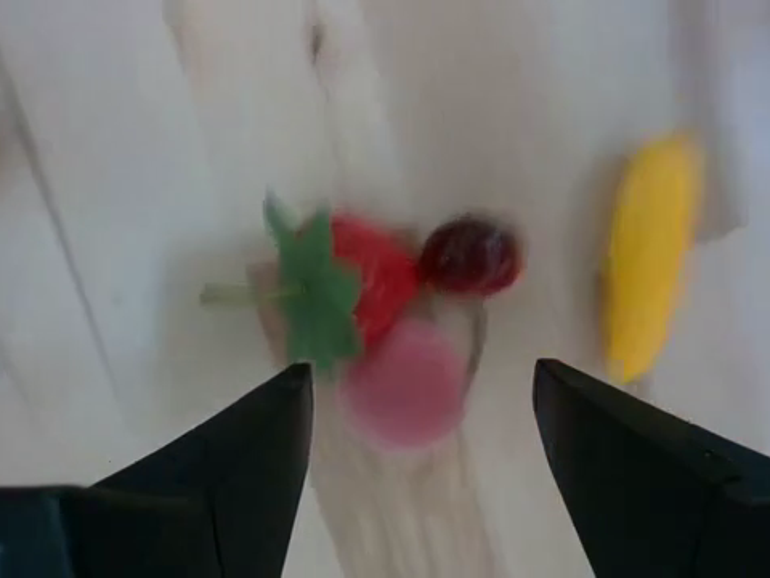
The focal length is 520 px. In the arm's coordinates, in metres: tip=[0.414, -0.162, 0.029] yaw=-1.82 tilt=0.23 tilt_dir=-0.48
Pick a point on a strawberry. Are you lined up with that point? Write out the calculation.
Strawberry: at (344, 296)
Spot straight below the gripper: (412, 367)
Error right in the picture: about -0.015 m
Error up in the picture: about 0.019 m
Picture right, in the arm's axes = (cos(yaw), sin(yaw)) = (cos(-1.82), sin(-1.82)) = (-0.247, -0.969)
Picture up, in the arm's axes = (-sin(yaw), cos(yaw)) = (0.969, -0.247)
Move = error right * picture right + error up * picture up = -0.015 * (-0.247, -0.969) + 0.019 * (0.969, -0.247) = (0.022, 0.010) m
Goal = tip + move = (0.414, -0.162) + (0.022, 0.010) = (0.436, -0.152) m
Length of the move = sqrt(0.022^2 + 0.010^2) = 0.024 m
Lined up (within 0.02 m)? 0.024 >= 0.02, so no
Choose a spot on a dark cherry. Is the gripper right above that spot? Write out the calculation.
Dark cherry: at (472, 259)
Spot straight below the gripper: (412, 367)
Error right in the picture: about 0.014 m
Error up in the picture: about 0.025 m
Picture right, in the arm's axes = (cos(yaw), sin(yaw)) = (cos(-1.82), sin(-1.82)) = (-0.247, -0.969)
Picture up, in the arm's axes = (-sin(yaw), cos(yaw)) = (0.969, -0.247)
Move = error right * picture right + error up * picture up = 0.014 * (-0.247, -0.969) + 0.025 * (0.969, -0.247) = (0.021, -0.020) m
Goal = tip + move = (0.414, -0.162) + (0.021, -0.020) = (0.435, -0.182) m
Length of the move = sqrt(0.021^2 + (-0.020)^2) = 0.029 m
Lined up (within 0.02 m)? 0.029 >= 0.02, so no
